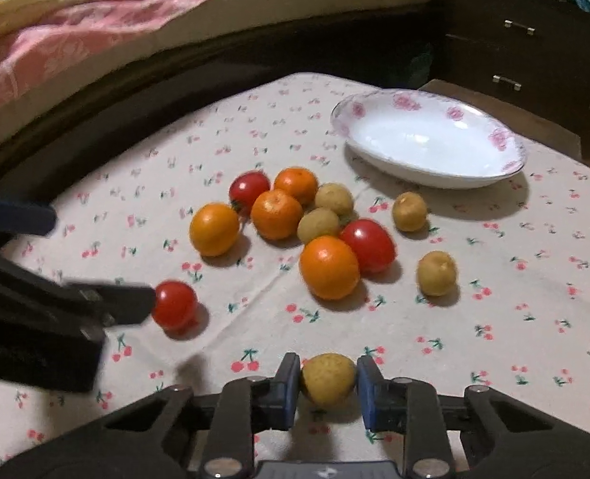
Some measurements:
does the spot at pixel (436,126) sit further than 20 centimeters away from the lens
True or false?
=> True.
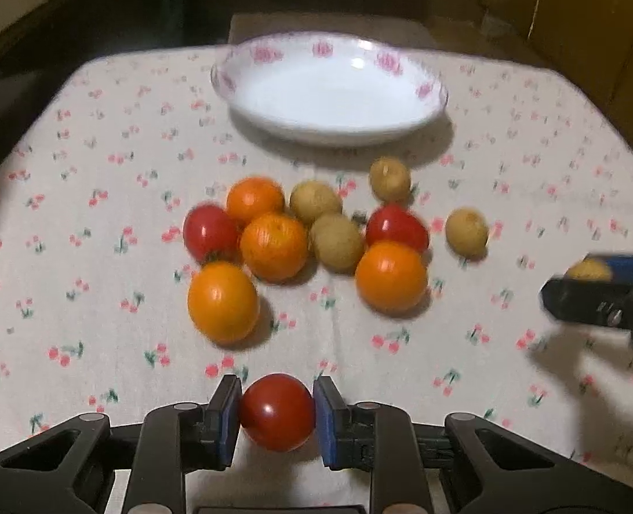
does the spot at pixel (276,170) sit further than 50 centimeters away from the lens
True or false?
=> False.
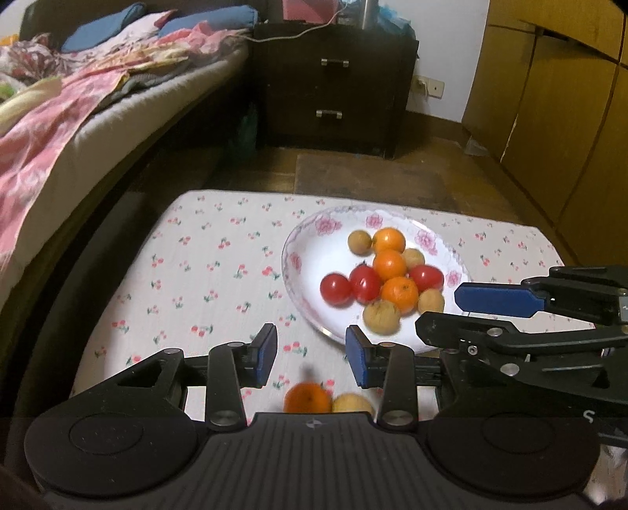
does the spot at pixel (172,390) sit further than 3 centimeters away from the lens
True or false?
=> True.
